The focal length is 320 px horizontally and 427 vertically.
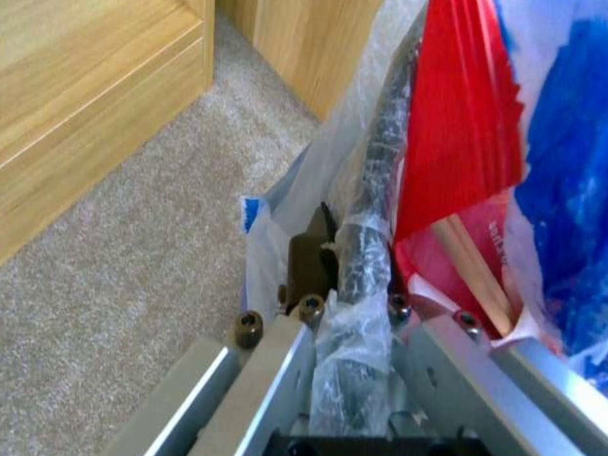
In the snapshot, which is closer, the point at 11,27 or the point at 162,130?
the point at 11,27

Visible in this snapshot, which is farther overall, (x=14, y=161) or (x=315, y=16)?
(x=315, y=16)

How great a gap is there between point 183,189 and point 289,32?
0.218 metres

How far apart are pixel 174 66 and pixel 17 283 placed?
0.233 metres

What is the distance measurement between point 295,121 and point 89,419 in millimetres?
365

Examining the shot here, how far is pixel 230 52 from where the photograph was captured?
0.477m

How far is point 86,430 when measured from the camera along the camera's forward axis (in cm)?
29.5

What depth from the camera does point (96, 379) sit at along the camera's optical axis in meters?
0.309

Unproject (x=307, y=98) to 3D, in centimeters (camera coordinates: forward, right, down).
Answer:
(48.1, 0.4, -14.6)

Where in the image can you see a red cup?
(462,126)

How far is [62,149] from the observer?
11.74 inches

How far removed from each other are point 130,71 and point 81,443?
27.2cm

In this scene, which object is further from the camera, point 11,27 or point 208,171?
point 208,171

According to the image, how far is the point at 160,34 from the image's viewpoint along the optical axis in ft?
1.118

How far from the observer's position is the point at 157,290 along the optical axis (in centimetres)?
34.9

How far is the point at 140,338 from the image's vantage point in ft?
1.085

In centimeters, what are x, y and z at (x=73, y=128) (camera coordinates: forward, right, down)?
(29.7, -21.7, -7.0)

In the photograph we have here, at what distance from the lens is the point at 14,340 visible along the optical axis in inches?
11.79
